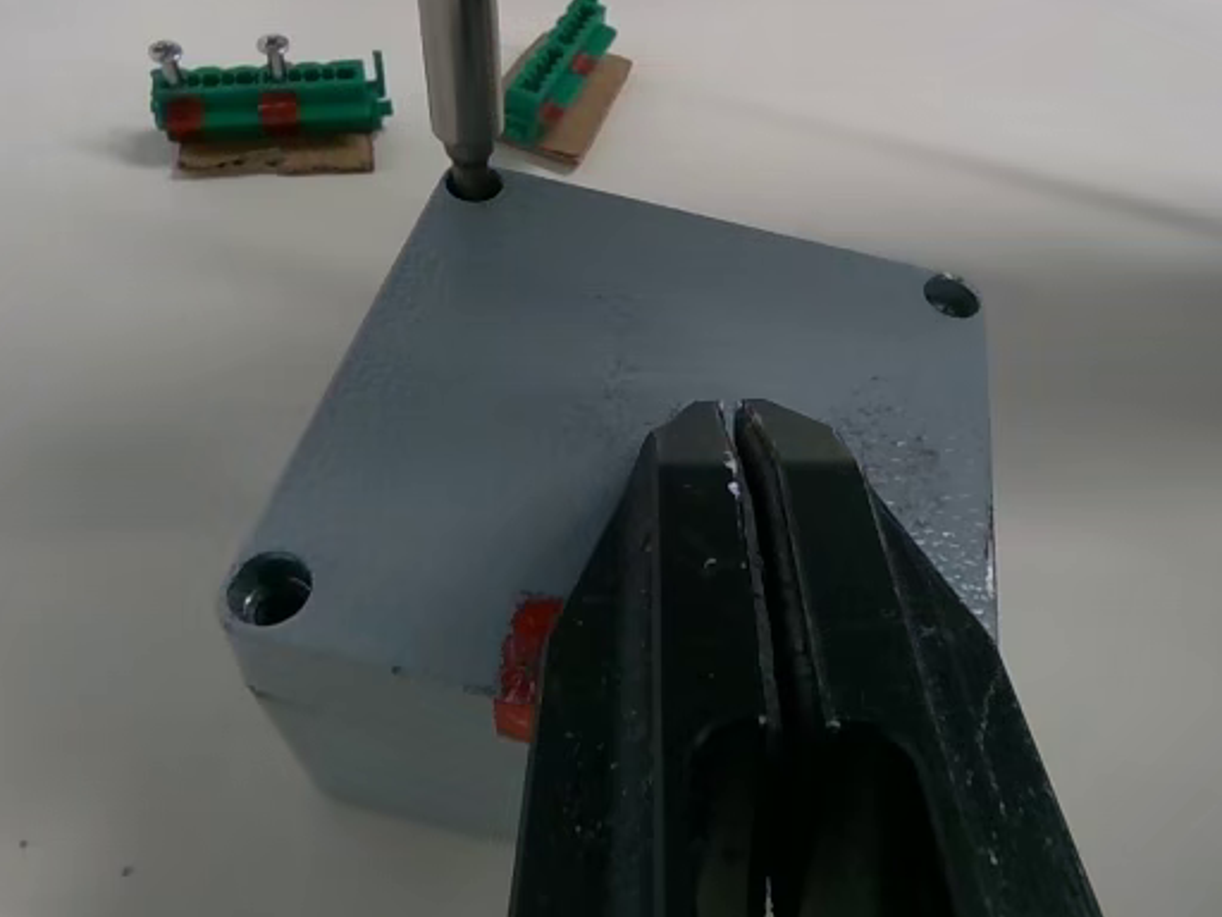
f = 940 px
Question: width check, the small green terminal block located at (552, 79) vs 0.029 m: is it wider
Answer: No.

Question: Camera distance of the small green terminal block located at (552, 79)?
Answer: 20.0 cm.

